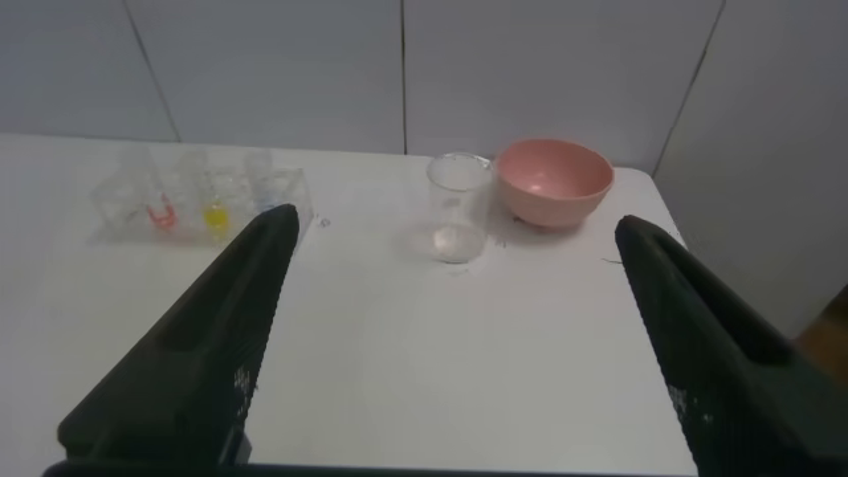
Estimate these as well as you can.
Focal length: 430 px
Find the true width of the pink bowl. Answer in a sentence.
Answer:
From the image, the width of the pink bowl is estimated at 14.6 cm.
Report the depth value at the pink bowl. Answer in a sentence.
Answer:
From where the picture was taken, the pink bowl is about 60.6 cm away.
